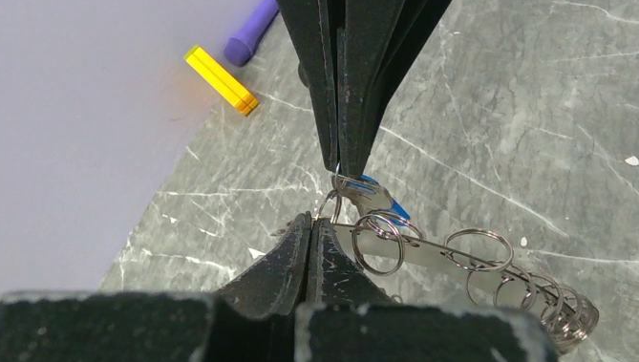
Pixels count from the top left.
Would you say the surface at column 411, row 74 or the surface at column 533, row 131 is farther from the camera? The surface at column 411, row 74.
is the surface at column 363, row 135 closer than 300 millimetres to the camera Yes.
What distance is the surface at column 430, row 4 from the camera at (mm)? 135 millimetres.
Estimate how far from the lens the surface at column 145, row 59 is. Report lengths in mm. 659 millimetres.
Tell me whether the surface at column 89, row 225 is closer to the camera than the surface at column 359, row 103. No.
